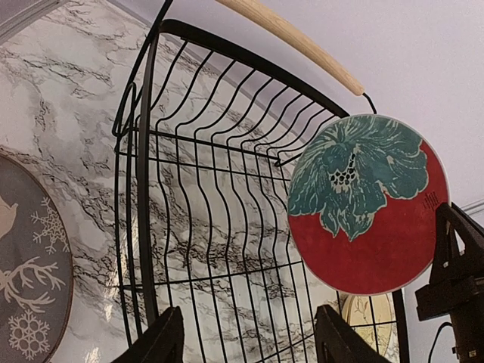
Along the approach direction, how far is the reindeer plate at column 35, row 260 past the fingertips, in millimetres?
Around 61 mm to go.

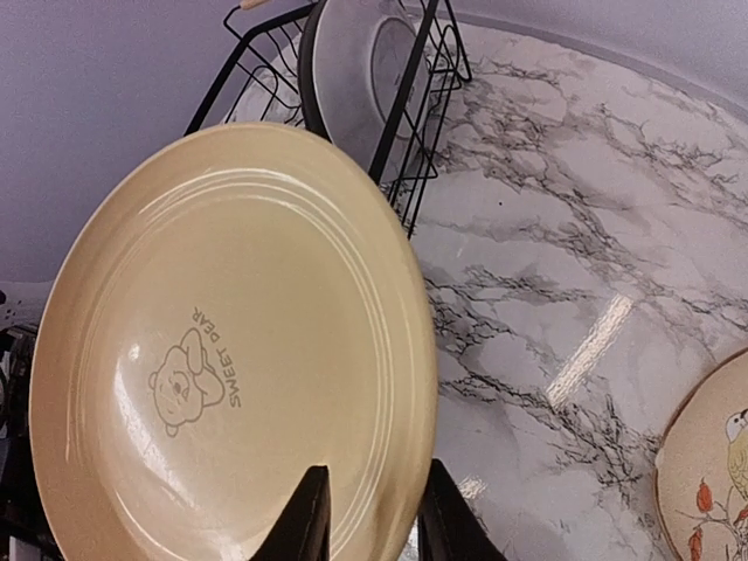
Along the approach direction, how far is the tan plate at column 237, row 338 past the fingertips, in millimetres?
Around 52 mm to go.

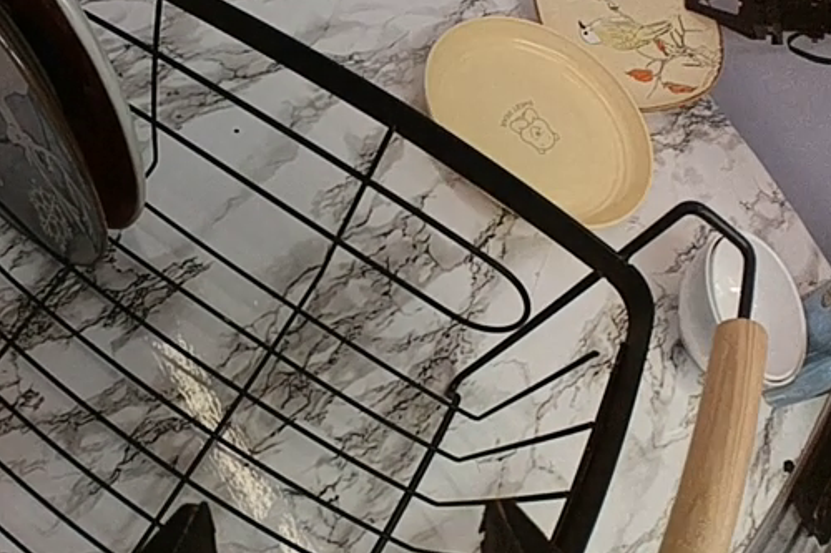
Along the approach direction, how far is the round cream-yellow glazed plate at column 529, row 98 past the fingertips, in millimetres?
Around 379 mm to go.

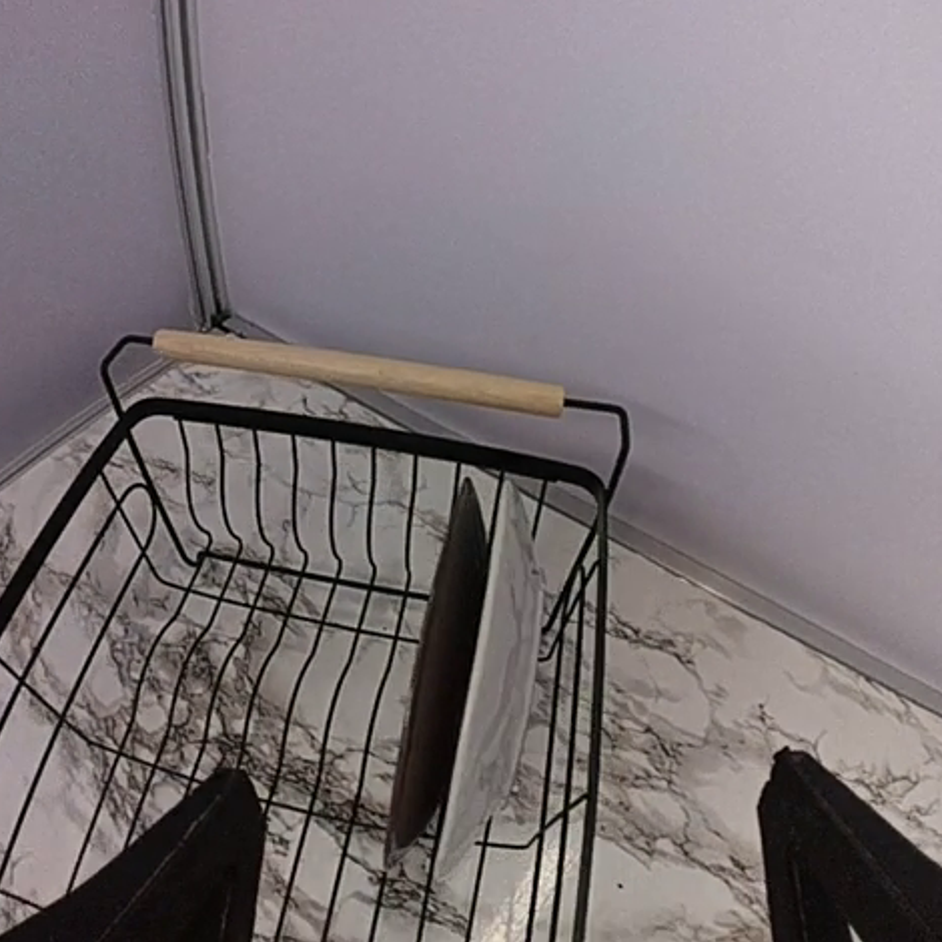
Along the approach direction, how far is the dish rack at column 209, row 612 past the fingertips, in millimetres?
Around 318 mm to go.

